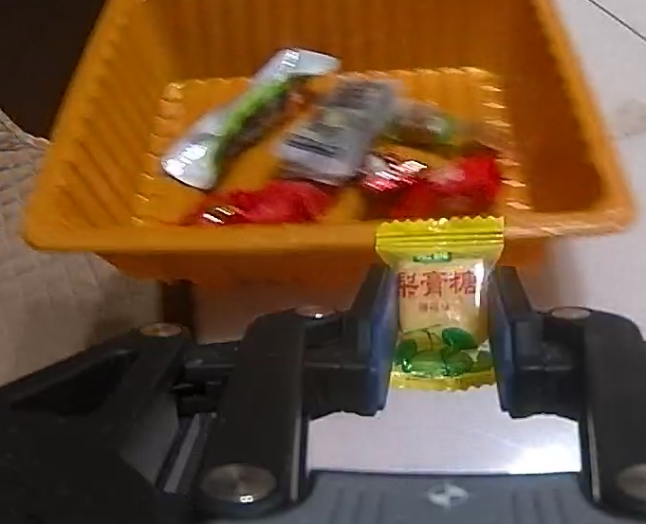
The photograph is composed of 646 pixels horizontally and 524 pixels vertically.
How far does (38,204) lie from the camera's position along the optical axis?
1.017ft

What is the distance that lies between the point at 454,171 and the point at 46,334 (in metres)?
0.545

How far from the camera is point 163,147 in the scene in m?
0.419

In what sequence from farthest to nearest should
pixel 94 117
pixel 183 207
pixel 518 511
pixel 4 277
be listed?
1. pixel 4 277
2. pixel 183 207
3. pixel 94 117
4. pixel 518 511

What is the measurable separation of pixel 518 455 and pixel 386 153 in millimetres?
187

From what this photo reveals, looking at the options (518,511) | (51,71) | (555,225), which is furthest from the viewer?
(51,71)

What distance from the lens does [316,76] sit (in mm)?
409

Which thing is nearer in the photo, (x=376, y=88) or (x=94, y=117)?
(x=94, y=117)

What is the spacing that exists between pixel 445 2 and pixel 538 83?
86 mm

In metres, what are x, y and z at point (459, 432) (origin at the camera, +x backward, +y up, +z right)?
(-0.307, -0.078, 0.058)

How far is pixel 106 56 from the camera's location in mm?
379

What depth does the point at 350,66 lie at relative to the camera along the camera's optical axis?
0.444 m

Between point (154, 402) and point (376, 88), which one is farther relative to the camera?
point (376, 88)

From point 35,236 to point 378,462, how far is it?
0.178 meters

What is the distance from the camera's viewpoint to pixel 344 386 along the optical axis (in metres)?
0.103

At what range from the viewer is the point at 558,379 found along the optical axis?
98 millimetres

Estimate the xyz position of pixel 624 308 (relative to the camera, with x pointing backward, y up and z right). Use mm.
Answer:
(-332, -28, 148)

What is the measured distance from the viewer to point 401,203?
360mm

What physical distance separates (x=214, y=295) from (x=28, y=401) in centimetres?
27.4

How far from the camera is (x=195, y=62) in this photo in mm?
445

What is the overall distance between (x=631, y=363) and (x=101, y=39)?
1.212ft

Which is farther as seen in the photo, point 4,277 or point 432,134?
point 4,277

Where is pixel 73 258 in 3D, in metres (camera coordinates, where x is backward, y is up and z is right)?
(-0.791, -0.006, -0.291)
